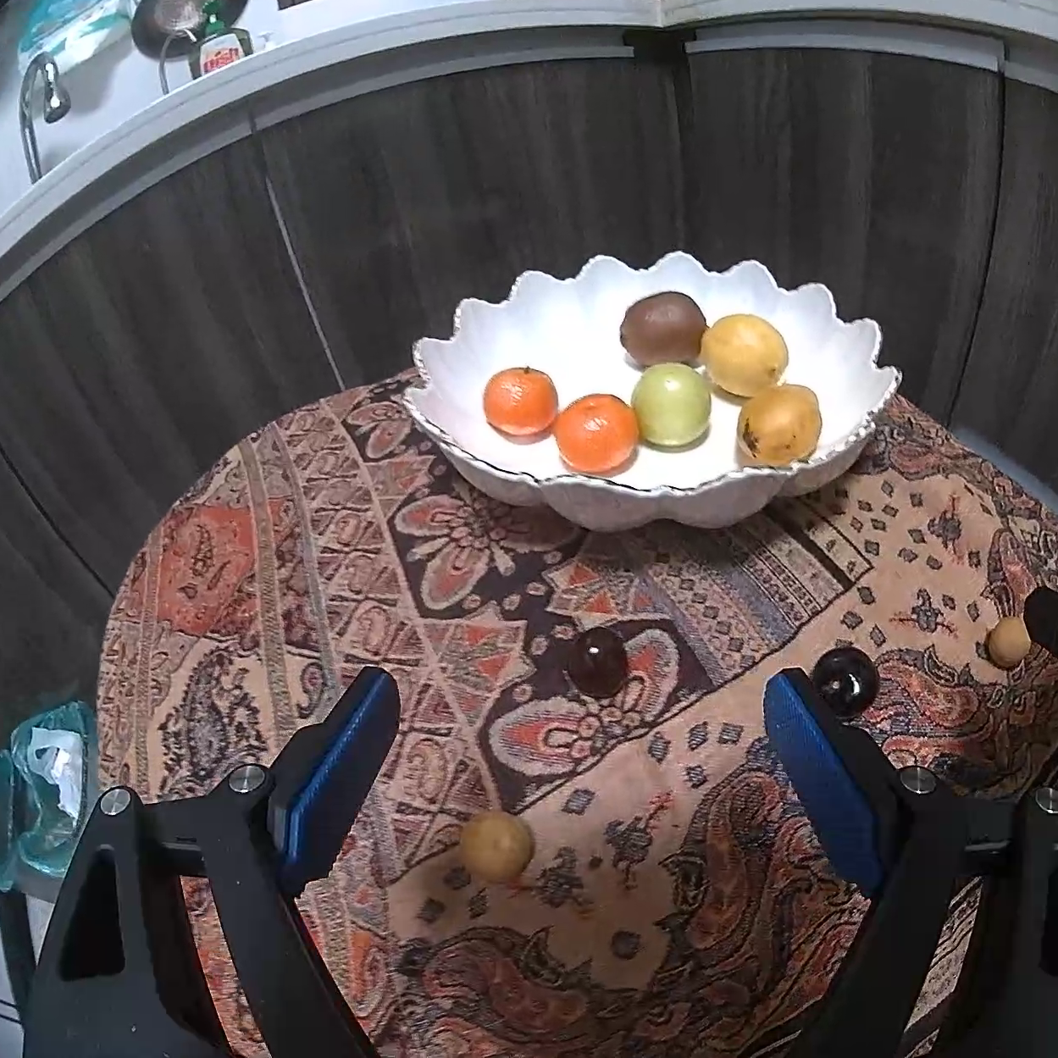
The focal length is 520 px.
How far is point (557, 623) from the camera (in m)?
0.234
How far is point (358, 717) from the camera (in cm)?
8.8
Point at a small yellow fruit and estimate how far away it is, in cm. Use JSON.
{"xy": [495, 844], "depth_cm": 15.0}
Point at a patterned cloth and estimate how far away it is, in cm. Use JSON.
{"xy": [290, 567], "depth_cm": 27.5}
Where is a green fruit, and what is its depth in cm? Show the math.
Pixel: (672, 404)
Opposite edges: (671, 362), (671, 451)
Span in the image = 451 - 362 = 89 px
Actual span ≈ 5.0 cm
Distance from the camera = focal length * actual span / span in the image = 520 * 5.0 / 89 = 29.2 cm
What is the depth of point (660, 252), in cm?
57.3
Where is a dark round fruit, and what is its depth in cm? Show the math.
Pixel: (597, 662)
Opposite edges: (565, 669), (627, 658)
Span in the image = sqrt((627 - 565)^2 + (669 - 658)^2) = 63 px
Actual span ≈ 2.5 cm
Distance from the camera = focal length * actual span / span in the image = 520 * 2.5 / 63 = 20.6 cm
